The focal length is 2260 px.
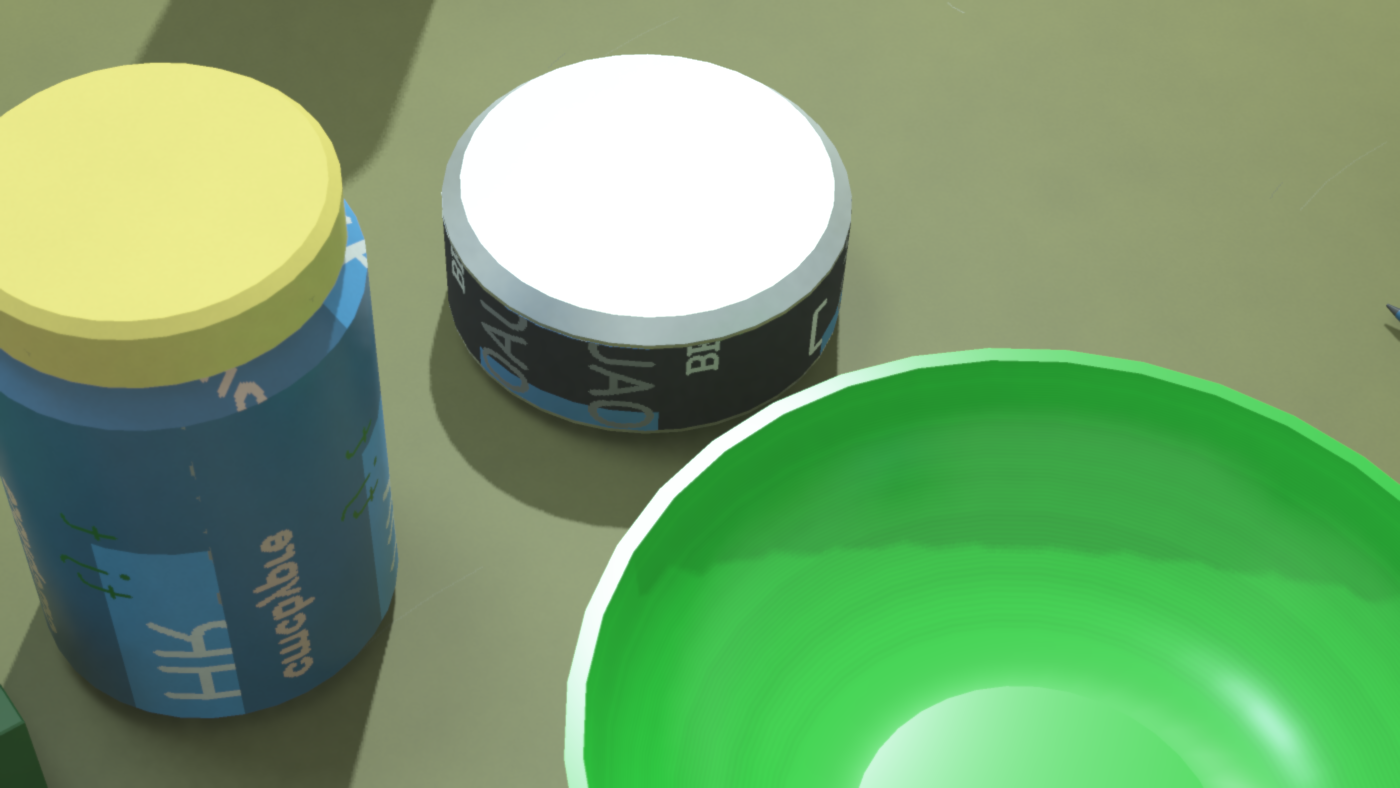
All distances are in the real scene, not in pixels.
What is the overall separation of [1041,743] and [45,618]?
0.611 ft

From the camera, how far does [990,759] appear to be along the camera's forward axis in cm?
41.4

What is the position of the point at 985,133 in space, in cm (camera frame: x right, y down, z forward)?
(6.7, -6.1, 53.0)

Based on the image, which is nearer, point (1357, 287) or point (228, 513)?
point (228, 513)

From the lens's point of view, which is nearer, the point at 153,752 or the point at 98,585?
the point at 98,585

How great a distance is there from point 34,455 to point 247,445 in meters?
0.035

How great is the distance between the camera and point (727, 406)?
46.1 cm

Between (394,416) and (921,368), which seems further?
(394,416)

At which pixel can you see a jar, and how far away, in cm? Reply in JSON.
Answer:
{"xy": [190, 389], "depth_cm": 35.0}

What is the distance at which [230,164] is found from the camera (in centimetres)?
35.9

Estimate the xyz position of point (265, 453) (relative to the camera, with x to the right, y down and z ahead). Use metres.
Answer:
(-0.070, 0.010, 0.362)

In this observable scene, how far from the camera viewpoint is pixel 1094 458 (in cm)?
43.4

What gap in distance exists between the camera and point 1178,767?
1.361 feet

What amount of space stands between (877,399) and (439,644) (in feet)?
0.313

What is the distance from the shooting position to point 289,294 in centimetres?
34.7

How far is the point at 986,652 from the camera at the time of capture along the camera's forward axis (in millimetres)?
429

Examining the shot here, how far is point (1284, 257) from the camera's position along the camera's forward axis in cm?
50.7
